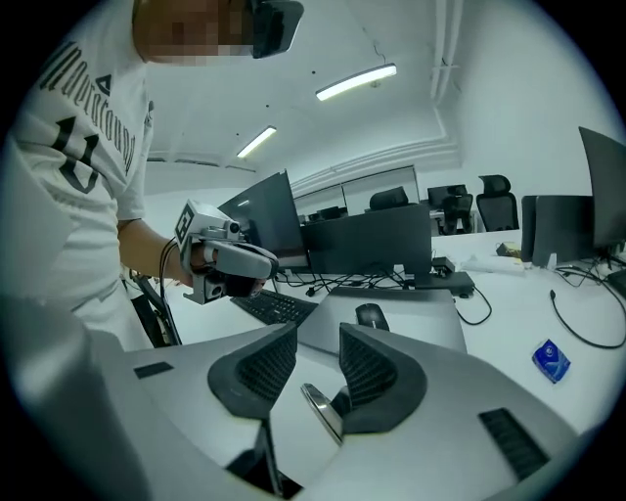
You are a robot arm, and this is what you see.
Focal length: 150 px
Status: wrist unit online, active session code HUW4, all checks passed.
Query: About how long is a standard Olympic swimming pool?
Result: 50 metres
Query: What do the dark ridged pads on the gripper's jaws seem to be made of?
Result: Rubber or soft plastic
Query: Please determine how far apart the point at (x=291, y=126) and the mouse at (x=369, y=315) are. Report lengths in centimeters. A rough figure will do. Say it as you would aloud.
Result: Four hundred five centimetres.
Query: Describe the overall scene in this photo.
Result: A fisheye view shows a white-walled office with desks, computer screens, black office chairs and loose cables. A person in a white shirt with dark lettering stands on the left with a device on their hand. A gripper with dark ridged pads reaches over the desk in the foreground.
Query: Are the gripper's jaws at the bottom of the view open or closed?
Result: Open
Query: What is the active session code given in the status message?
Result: The active session code is HUW4.
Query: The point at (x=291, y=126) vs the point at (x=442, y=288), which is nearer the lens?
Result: The point at (x=442, y=288).
